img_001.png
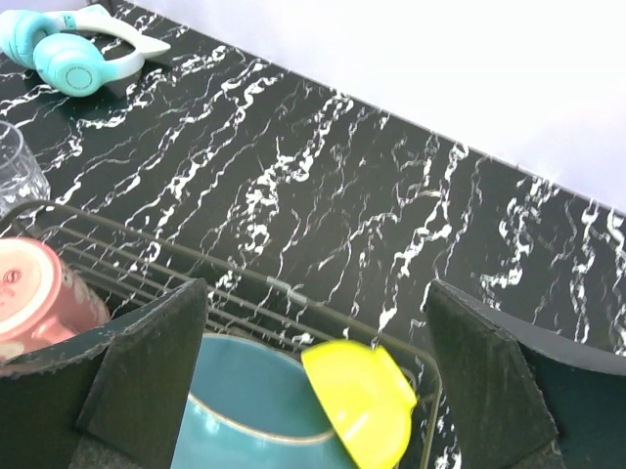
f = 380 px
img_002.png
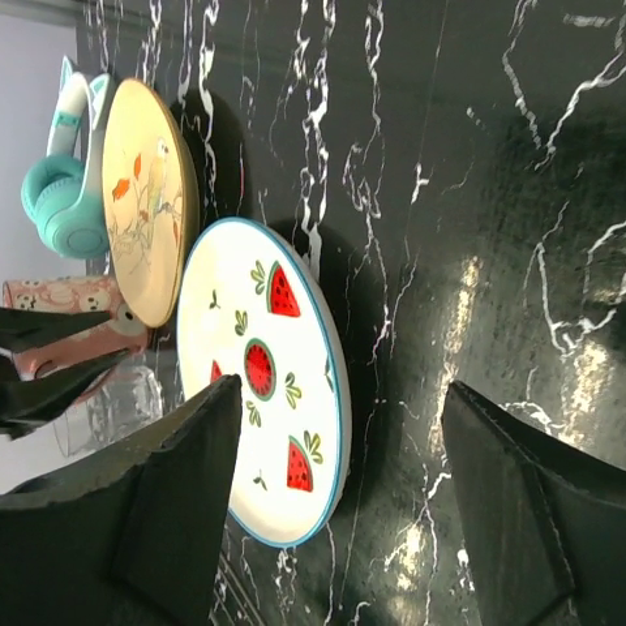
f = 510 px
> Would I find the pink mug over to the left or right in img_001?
left
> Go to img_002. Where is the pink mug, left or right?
left
